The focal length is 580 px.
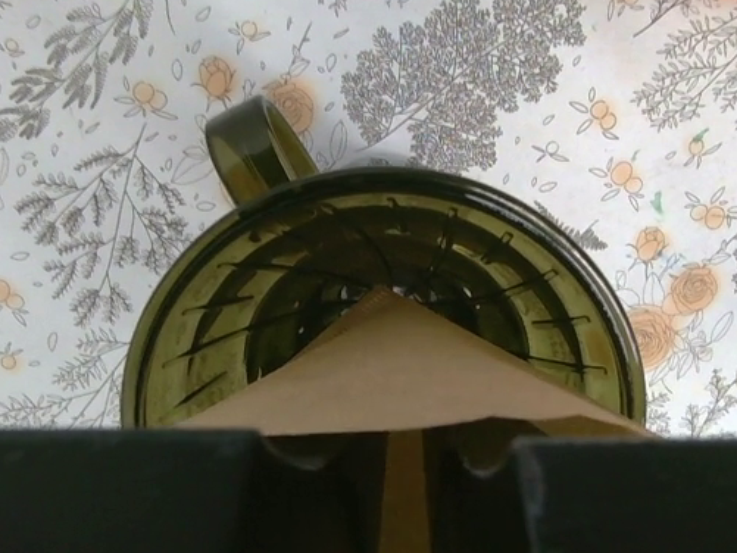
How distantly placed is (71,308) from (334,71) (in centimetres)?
19.7

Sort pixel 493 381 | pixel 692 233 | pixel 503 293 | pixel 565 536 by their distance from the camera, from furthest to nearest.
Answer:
1. pixel 692 233
2. pixel 503 293
3. pixel 493 381
4. pixel 565 536

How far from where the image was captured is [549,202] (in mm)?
308

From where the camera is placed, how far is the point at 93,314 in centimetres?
33.3

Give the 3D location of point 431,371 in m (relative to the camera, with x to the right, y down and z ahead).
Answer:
(0.012, 0.018, 0.107)

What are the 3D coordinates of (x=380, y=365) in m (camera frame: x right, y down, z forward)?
(0.002, 0.017, 0.111)

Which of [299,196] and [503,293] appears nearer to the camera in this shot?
[299,196]

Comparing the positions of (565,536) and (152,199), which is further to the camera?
(152,199)

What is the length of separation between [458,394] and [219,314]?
61 millimetres

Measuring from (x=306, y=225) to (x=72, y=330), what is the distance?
270 millimetres

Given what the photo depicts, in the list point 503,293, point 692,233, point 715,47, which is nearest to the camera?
point 503,293

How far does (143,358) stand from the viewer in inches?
4.56

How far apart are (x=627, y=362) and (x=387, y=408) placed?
2.06 inches

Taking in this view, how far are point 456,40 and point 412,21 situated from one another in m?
0.024

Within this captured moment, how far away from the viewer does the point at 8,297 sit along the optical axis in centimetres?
33.3

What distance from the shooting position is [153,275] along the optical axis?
0.327m

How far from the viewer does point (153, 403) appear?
0.123 metres

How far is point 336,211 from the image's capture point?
0.372ft

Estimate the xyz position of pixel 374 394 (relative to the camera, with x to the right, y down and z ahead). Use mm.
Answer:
(1, 20, 96)

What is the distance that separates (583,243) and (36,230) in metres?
0.300

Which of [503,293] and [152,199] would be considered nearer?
[503,293]

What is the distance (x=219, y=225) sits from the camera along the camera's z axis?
0.106 meters

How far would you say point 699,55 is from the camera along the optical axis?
286 mm
